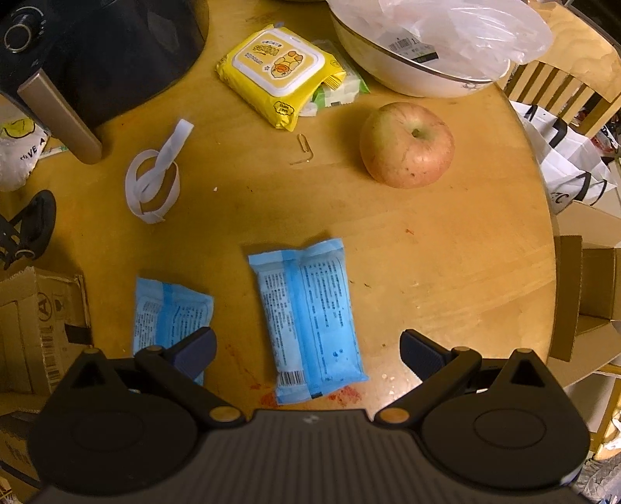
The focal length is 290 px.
Which sits further from the lens, the apple @ x=406, y=145 or the yellow wipes pack @ x=280, y=74?
The yellow wipes pack is the farther one.
Tell which is farther away: the point at x=266, y=106 or the plastic bag @ x=423, y=57.
Farther: the point at x=266, y=106
Could you estimate how far the point at x=470, y=107 is from the camera?
Roughly 27.4 centimeters.
What margin of depth does the point at x=338, y=214 have over the point at x=304, y=299?
It's 3.3 centimeters farther away.
What distance is the point at x=107, y=356 from the camera at?
Roughly 23.1 centimeters.
Estimate how far the apple @ x=406, y=145 lies from the yellow wipes pack @ x=280, y=74 in the physical scene.
roughly 13.4 centimeters
What's the 3D distance the point at x=304, y=299 to the plastic bag @ x=423, y=57?
They're about 22.6 centimeters apart.
The point at x=334, y=365 — depth?
Its depth is about 21.3 centimeters.
